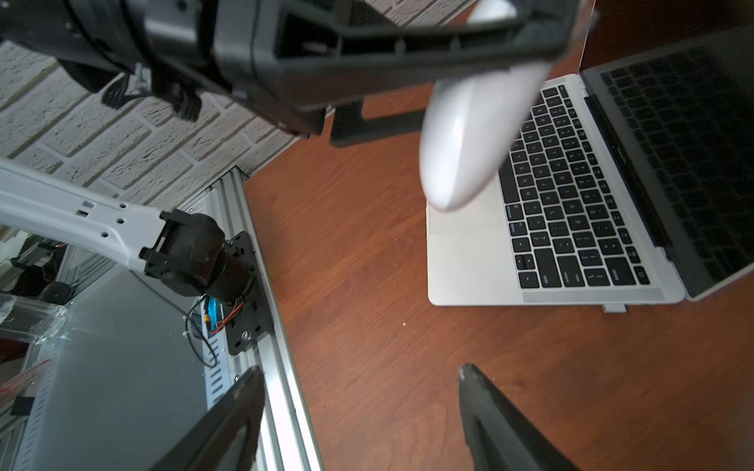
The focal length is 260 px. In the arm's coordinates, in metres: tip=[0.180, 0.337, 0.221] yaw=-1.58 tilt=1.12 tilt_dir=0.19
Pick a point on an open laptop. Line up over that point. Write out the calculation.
Open laptop: at (469, 265)
Going straight down, the gripper lands at: (444, 414)
Offset right in the picture ≈ 0.051 m
Offset up in the picture ≈ 0.136 m
Picture right, in the arm's axes = (cos(yaw), sin(yaw)) = (cos(-1.58), sin(-1.58)) = (-0.009, -1.000)
Picture up, in the arm's axes = (-sin(yaw), cos(yaw)) = (1.000, -0.009)
Move = offset right · picture right + offset up · picture up = 0.051 · (-0.009, -1.000) + 0.136 · (1.000, -0.009) = (0.136, -0.052) m
Goal = tip + move = (0.180, 0.337) + (0.136, -0.052) = (0.316, 0.285) m
Distance to move = √(0.136² + (-0.052)²) = 0.146 m
Lined up before moving (within 0.02 m)? 0.146 ≥ 0.02, so no
